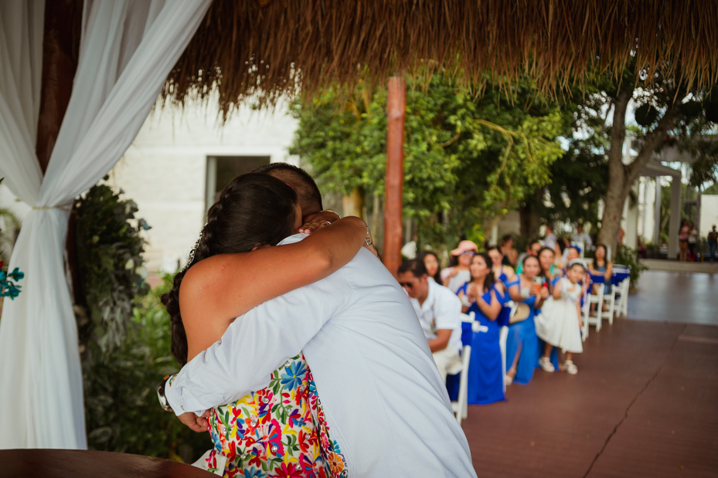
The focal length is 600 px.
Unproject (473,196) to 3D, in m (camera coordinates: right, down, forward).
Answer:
(1.92, -0.71, 10.10)

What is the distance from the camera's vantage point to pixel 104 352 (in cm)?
337

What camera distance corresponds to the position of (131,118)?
277 cm

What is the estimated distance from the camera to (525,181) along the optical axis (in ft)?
32.4

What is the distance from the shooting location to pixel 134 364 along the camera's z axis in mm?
3638

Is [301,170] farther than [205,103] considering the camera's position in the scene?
No

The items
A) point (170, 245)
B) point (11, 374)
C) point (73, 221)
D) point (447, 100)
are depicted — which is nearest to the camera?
point (11, 374)

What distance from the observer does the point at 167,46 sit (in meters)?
2.72

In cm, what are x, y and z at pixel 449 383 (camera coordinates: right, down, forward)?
(83, 132, 548)

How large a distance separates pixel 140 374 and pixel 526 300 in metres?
4.44

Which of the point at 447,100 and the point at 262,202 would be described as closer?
the point at 262,202

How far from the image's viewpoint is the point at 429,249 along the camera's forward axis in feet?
31.9

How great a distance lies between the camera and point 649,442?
490 cm

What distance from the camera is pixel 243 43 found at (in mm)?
3826

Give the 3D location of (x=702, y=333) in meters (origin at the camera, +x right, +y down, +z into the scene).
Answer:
(5.79, 1.60, 10.21)

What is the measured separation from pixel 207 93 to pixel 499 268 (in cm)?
366

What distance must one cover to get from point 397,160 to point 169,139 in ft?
32.8

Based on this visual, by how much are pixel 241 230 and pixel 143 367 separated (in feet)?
9.01

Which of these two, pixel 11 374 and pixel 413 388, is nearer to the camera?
pixel 413 388

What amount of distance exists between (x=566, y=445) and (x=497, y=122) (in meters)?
5.57

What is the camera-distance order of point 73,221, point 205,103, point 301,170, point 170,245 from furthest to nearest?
point 170,245, point 205,103, point 73,221, point 301,170

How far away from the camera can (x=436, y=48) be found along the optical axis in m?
3.49

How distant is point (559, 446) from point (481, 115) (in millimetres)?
5592
